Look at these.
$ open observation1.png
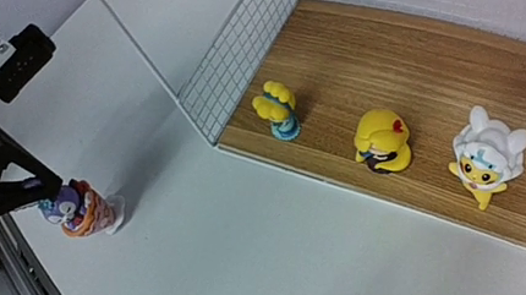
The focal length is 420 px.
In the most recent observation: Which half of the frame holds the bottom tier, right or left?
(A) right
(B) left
(A)

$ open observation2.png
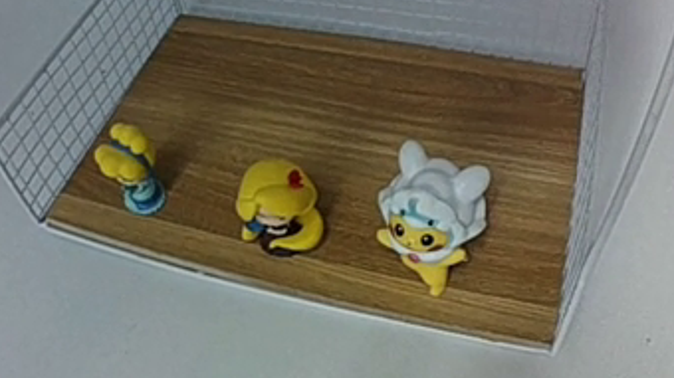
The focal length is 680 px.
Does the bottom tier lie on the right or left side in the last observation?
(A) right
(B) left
(B)

